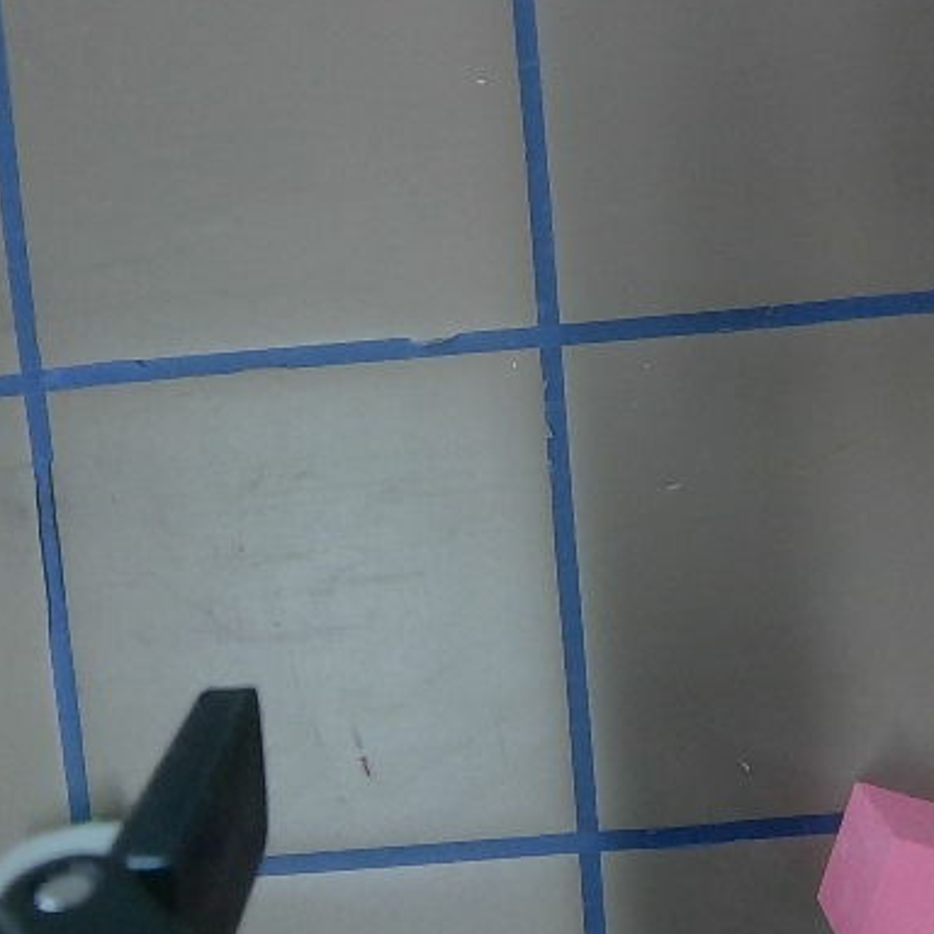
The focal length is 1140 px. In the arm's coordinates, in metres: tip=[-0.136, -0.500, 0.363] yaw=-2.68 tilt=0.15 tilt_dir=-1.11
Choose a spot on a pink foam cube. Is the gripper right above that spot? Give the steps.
Pink foam cube: pixel (903, 908)
Where the gripper would land: (565, 473)
Error right in the picture: about 0.137 m
Error up in the picture: about -0.180 m
Picture right, in the arm's axes = (cos(yaw), sin(yaw)) = (cos(-2.68), sin(-2.68)) = (-0.895, -0.445)
Picture up, in the arm's axes = (-sin(yaw), cos(yaw)) = (0.445, -0.895)
Move = error right * picture right + error up * picture up = 0.137 * (-0.895, -0.445) + (-0.180) * (0.445, -0.895) = (-0.203, 0.100) m
Goal = tip + move = (-0.136, -0.500) + (-0.203, 0.100) = (-0.339, -0.400) m
Distance to move = sqrt((-0.203)^2 + 0.100^2) = 0.226 m
Lined up (within 0.02 m)? 0.226 >= 0.02, so no
